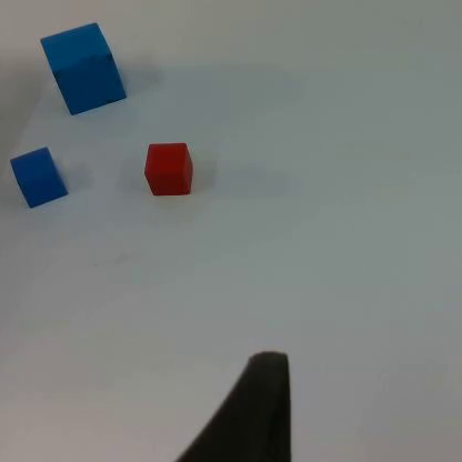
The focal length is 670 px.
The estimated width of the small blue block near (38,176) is 0.03 m.
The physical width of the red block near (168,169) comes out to 0.04 m.
